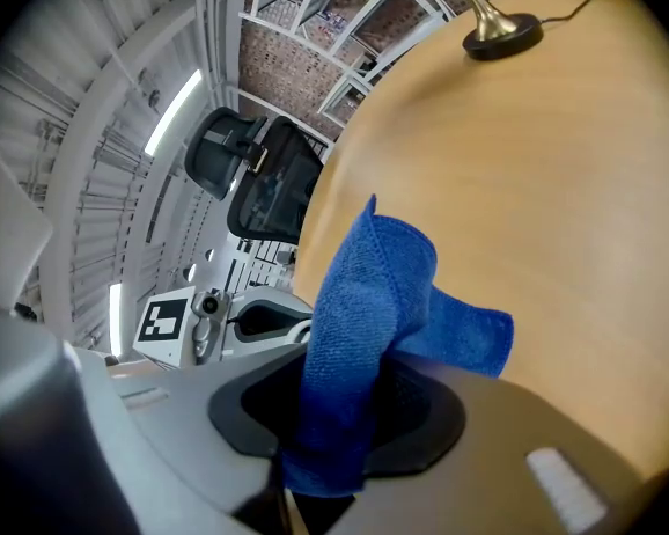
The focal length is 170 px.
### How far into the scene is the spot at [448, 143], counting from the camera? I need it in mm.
I'd say 146 mm.

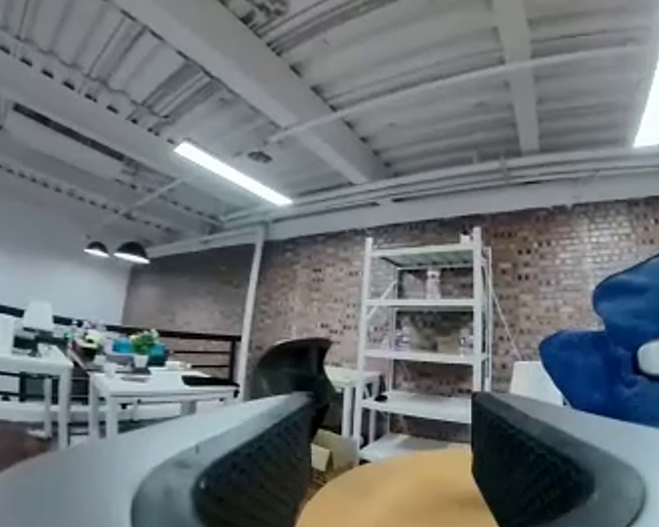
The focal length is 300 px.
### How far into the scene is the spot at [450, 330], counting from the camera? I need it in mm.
I'd say 2558 mm.

